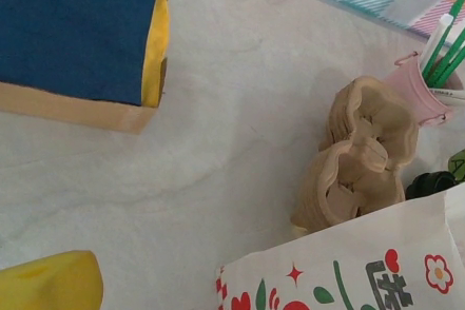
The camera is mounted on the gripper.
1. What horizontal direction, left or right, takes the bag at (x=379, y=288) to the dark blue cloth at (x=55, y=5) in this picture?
left
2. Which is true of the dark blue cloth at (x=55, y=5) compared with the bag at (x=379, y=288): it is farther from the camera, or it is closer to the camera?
farther
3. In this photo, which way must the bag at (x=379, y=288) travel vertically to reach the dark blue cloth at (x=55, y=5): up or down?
up
